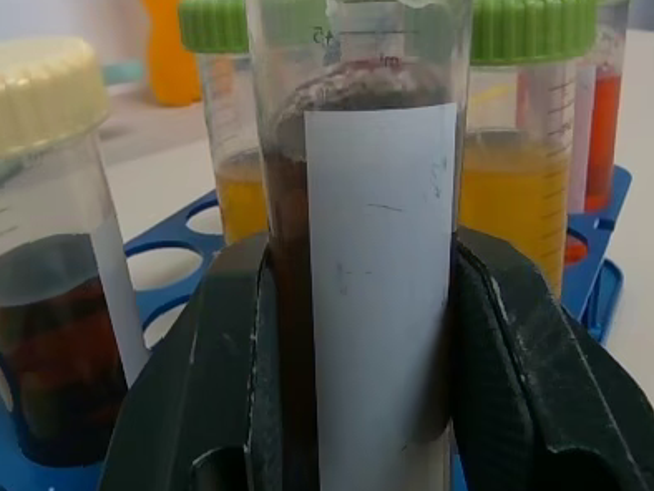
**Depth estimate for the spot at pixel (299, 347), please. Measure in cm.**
roughly 8 cm

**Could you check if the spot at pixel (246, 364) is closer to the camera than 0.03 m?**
no

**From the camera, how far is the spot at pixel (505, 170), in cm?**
roughly 14 cm

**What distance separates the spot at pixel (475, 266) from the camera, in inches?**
roughly 3 in

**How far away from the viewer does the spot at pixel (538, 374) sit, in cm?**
roughly 6 cm

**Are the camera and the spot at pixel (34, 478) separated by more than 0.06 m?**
yes

